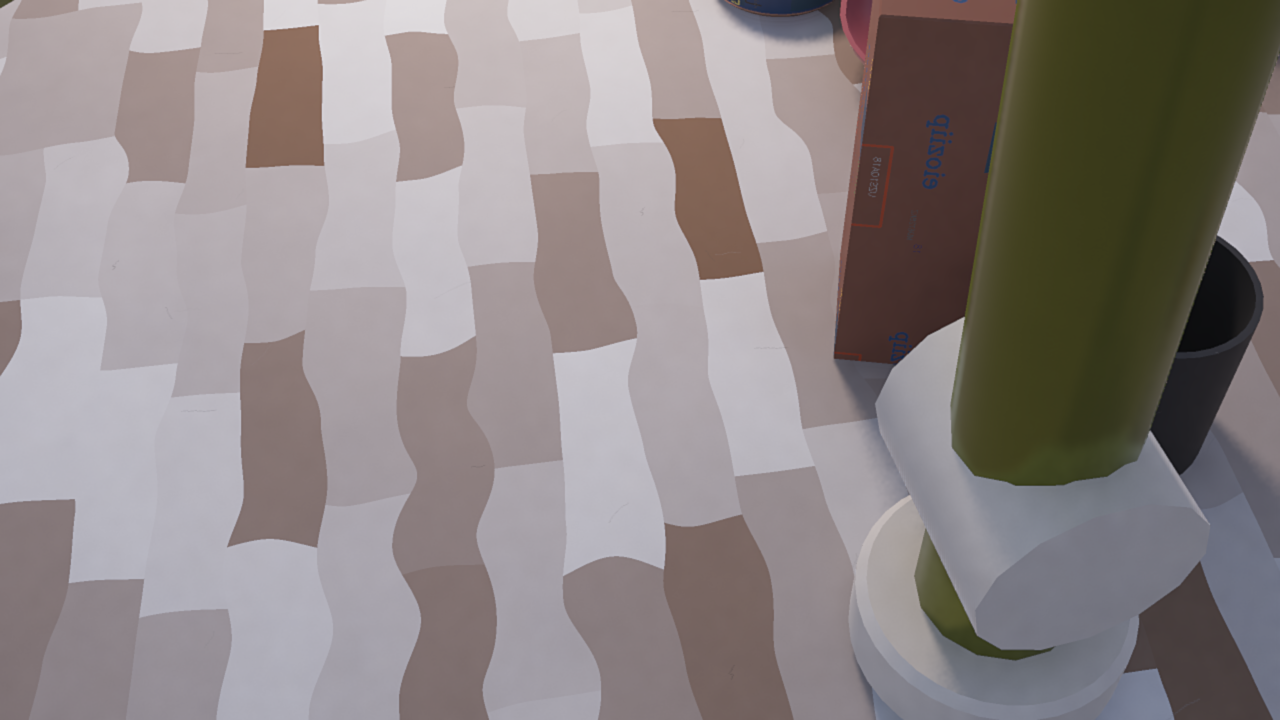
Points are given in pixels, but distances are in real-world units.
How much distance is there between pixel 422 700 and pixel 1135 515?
0.28 m

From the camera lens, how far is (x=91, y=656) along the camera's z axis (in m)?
0.58

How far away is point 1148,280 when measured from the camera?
15.00 inches

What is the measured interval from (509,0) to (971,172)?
0.38 m

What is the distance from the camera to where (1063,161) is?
14.13 inches

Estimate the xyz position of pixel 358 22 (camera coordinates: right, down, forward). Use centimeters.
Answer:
(-16.4, -19.7, 85.0)

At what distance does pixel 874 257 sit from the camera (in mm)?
623

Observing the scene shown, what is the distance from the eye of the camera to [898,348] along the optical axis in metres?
0.67

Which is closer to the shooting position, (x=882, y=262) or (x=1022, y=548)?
(x=1022, y=548)

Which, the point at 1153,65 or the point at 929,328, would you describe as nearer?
the point at 1153,65

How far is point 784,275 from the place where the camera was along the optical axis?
71.2 centimetres

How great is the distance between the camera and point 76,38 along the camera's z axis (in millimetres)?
844

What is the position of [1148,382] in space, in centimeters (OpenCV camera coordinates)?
(14.7, 0.7, 42.0)

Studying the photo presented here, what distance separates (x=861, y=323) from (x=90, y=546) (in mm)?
348

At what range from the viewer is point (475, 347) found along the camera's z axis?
68.5cm

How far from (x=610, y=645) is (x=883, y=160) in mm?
222

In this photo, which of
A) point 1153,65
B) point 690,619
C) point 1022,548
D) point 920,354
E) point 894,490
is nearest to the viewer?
point 1153,65

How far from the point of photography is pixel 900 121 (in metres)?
0.57

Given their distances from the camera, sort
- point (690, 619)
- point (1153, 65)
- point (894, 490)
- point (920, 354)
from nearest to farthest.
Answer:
point (1153, 65)
point (920, 354)
point (690, 619)
point (894, 490)

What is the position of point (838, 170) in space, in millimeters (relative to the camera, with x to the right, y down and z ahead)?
(104, -99, 761)

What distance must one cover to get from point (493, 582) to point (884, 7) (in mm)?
275

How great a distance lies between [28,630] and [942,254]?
407 millimetres
